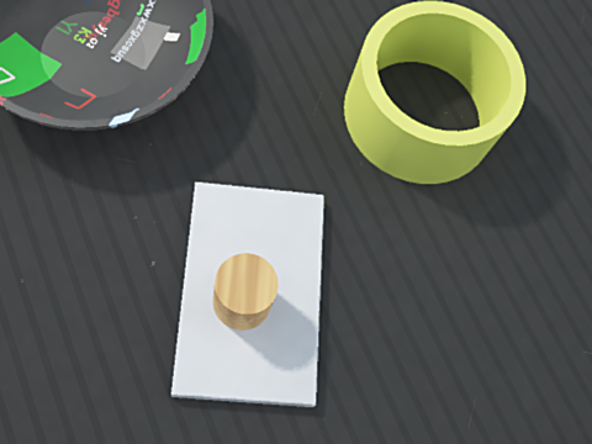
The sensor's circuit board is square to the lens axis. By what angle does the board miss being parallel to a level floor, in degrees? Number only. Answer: 23
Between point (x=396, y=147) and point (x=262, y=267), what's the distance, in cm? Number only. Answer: 11
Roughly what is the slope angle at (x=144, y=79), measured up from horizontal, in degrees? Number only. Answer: 32
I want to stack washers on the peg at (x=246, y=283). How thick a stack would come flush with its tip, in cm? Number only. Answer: 3
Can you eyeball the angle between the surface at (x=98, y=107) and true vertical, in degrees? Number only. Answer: 55
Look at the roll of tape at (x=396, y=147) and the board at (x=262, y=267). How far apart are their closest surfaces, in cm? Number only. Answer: 4
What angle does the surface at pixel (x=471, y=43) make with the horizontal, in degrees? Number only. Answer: 90
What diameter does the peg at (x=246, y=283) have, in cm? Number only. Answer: 3
